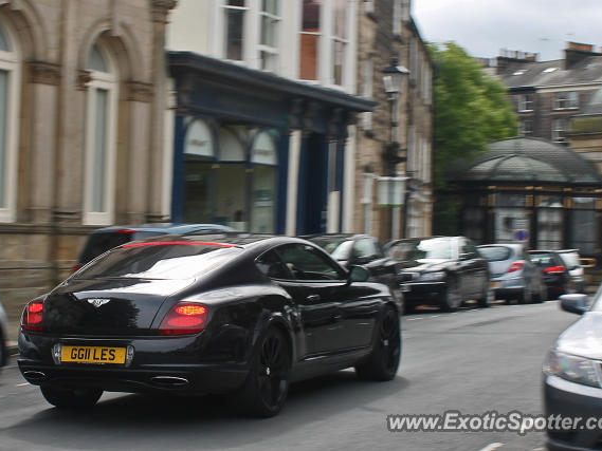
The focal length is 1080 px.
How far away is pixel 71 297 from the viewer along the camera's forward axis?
7.72 m

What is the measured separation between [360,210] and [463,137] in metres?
25.4

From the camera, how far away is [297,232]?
2817cm

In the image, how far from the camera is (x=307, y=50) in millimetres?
27812

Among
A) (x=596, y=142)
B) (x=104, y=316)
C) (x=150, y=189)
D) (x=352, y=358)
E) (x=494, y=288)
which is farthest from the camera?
(x=596, y=142)

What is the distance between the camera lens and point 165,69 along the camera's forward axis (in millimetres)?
21681

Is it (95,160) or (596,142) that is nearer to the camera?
(95,160)

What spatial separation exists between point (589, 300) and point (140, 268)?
10.9ft

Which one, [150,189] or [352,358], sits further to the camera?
[150,189]

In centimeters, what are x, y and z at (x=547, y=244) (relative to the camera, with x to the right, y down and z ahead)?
(1282, 99, 5605)

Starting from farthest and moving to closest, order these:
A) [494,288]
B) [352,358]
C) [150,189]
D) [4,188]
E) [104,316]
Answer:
[494,288] > [150,189] > [4,188] > [352,358] > [104,316]

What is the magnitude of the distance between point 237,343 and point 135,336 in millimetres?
717

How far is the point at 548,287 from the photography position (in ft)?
105

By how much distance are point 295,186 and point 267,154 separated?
1726 mm

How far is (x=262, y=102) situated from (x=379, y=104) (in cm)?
965

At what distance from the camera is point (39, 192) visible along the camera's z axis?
1834 cm

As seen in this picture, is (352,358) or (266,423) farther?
(352,358)

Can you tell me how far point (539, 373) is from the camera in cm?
1129

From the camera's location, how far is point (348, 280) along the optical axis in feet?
31.8

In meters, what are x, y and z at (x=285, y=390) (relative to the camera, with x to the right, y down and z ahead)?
(-0.12, 1.26, 8.23)

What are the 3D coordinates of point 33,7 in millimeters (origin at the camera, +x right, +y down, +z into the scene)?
(-4483, -3651, 18078)

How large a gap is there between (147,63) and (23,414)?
45.0 ft

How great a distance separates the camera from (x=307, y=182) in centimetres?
2923
